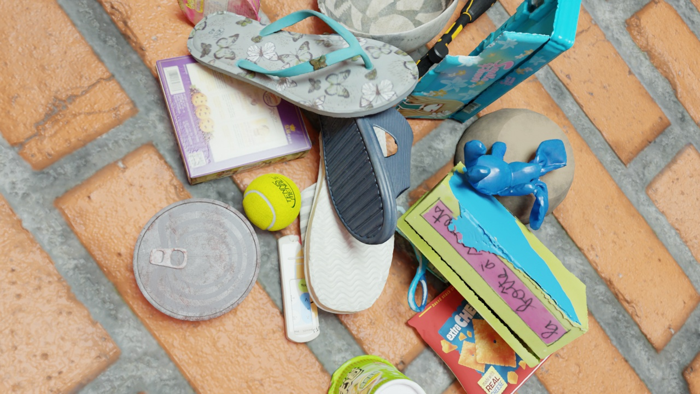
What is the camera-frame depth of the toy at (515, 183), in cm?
57.5
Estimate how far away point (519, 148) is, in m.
0.64
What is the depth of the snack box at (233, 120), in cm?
59.6
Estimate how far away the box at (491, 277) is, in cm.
58.7
